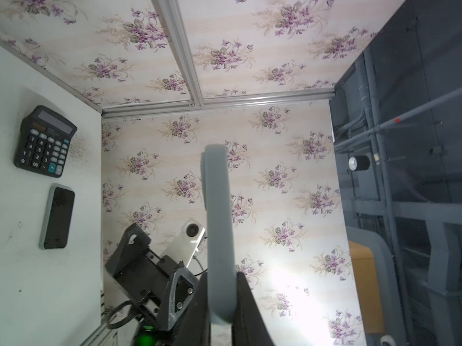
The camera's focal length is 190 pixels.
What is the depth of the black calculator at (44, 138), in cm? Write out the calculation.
Physical span ≈ 14.7 cm
Opposite edges: (33, 172), (54, 112)
Span in the image = √((54 − 33)² + (172 − 112)²) = 64 px
Depth = focal length × physical span / span in the image = 190 × 14.7 / 64 = 43.6 cm
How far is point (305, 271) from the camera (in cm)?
76.6
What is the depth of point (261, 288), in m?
0.76
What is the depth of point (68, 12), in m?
0.42
